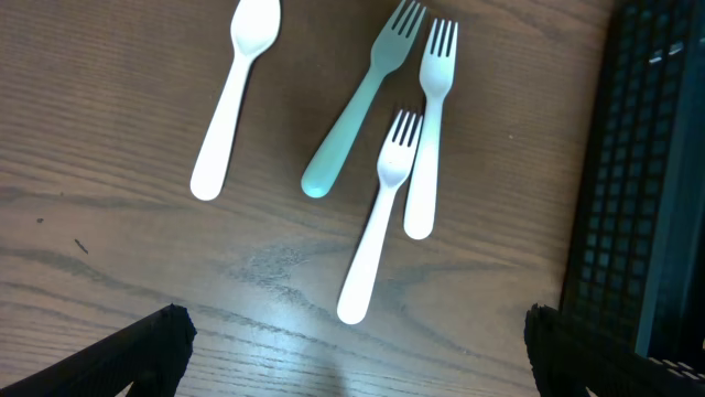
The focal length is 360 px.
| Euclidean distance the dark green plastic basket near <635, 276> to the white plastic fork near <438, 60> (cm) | 19.0 |
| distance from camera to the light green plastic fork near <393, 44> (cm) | 26.5 |
